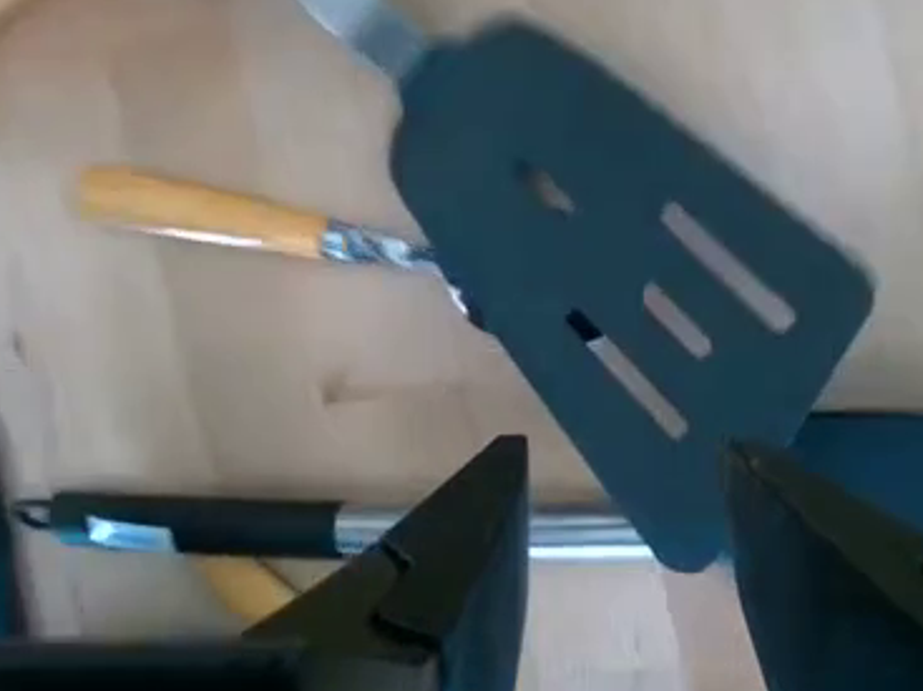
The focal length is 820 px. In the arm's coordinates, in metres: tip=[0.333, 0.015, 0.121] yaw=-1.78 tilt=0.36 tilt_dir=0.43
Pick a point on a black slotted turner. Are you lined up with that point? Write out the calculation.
Black slotted turner: pixel (627, 317)
Spot straight below the gripper: (687, 385)
Gap right in the picture: about -0.016 m
Gap up in the picture: about 0.016 m
Picture right, in the arm's axes = (cos(yaw), sin(yaw)) = (cos(-1.78), sin(-1.78)) = (-0.208, -0.978)
Picture up, in the arm's axes = (-sin(yaw), cos(yaw)) = (0.978, -0.208)
Move = gap right * picture right + gap up * picture up = -0.016 * (-0.208, -0.978) + 0.016 * (0.978, -0.208) = (0.019, 0.012) m
New position = tip + move = (0.333, 0.015) + (0.019, 0.012) = (0.352, 0.027) m
Length of the move = sqrt(0.019^2 + 0.012^2) = 0.022 m
Lined up (within 0.02 m)? 0.022 >= 0.02, so no
